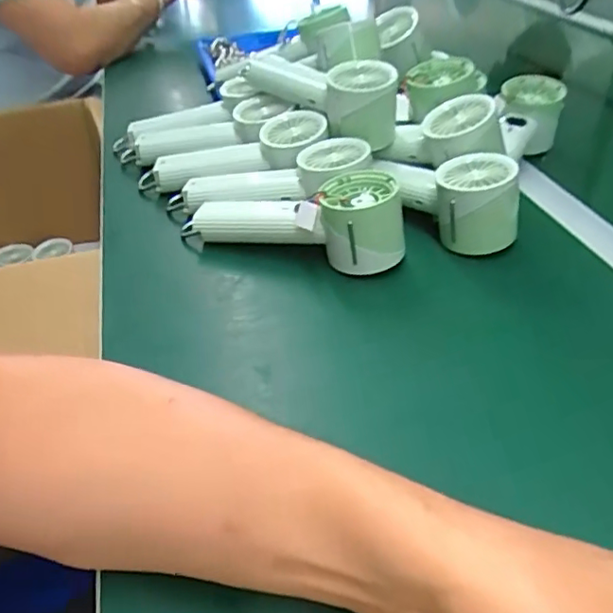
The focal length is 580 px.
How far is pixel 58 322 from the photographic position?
0.54 meters

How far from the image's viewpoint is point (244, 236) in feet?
1.59

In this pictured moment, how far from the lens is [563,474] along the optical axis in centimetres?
43.8

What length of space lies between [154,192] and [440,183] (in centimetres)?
28.9

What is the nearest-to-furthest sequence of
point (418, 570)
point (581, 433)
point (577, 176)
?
point (418, 570)
point (581, 433)
point (577, 176)

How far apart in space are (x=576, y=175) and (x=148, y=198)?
35.50 inches

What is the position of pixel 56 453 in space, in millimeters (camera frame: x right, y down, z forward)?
(-111, 65, 257)

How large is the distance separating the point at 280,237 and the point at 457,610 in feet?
1.10

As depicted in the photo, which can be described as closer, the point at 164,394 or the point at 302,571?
the point at 302,571

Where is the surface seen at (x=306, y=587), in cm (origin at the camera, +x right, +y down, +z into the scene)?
(0.0, 11.3, 23.3)

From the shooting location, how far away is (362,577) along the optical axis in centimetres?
21.5

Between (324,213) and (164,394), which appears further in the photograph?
(324,213)

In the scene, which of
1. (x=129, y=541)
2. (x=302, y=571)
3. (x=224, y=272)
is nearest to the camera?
(x=302, y=571)

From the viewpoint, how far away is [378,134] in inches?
21.44

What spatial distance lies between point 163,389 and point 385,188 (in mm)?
252

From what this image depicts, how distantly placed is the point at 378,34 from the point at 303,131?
0.462ft

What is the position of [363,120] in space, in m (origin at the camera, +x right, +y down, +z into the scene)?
(0.050, -0.164, 0.509)

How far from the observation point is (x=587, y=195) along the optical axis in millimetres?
1164

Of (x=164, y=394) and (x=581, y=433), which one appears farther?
(x=581, y=433)

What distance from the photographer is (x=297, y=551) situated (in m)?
0.22

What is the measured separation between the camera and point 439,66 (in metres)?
0.55

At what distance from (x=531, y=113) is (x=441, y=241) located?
0.21 meters

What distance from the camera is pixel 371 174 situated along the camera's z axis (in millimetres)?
457
